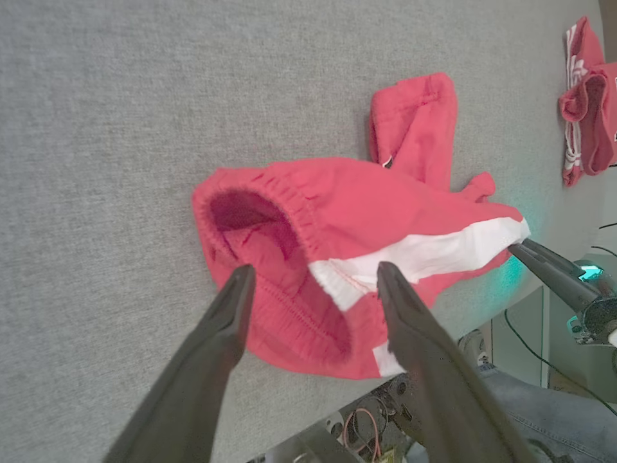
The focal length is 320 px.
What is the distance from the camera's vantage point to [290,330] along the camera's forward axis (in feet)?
0.565

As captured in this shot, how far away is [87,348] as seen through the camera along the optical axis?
141mm

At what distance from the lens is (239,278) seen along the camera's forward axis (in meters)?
0.096

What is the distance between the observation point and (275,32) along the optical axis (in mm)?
172

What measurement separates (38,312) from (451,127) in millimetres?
257

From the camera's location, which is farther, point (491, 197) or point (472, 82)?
point (491, 197)

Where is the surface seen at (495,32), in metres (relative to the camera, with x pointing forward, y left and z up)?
(0.280, -0.168, 0.180)

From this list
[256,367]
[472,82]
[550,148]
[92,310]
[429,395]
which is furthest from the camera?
[550,148]

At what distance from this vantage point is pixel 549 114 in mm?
353

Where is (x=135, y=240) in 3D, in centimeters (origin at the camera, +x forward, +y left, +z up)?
(14.6, 8.0, -0.4)

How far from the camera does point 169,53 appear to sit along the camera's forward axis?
0.147 meters

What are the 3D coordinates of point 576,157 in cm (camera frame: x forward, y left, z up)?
(37.7, -33.2, 9.3)

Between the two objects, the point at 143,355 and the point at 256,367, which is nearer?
the point at 143,355

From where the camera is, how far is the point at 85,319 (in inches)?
5.48

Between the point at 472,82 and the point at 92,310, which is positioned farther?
the point at 472,82

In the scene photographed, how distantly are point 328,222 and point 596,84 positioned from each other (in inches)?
15.83

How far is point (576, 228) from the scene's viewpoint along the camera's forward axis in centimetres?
44.6

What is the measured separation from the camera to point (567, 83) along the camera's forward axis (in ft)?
1.237

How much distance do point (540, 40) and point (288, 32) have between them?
1.052 ft

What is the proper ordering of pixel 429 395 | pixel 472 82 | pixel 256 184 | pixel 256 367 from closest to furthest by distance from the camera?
pixel 429 395, pixel 256 184, pixel 256 367, pixel 472 82

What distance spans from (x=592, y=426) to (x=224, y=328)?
816mm

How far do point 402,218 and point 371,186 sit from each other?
0.96 inches

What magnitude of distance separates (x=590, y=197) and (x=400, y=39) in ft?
1.497
